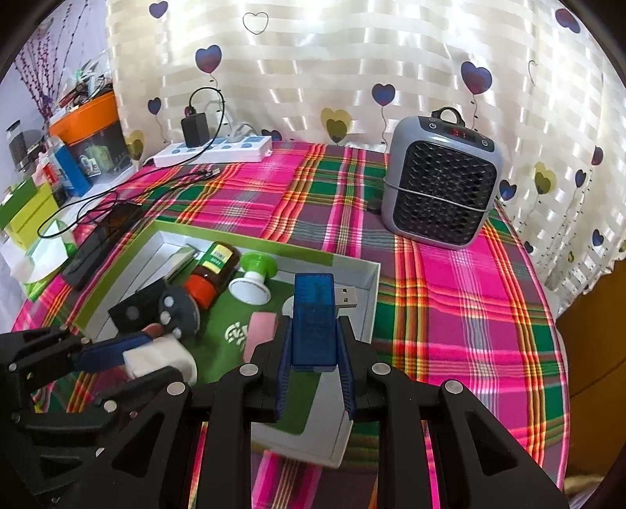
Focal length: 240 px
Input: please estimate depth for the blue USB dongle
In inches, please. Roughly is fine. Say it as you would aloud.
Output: Five inches
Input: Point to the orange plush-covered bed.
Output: No orange plush-covered bed visible
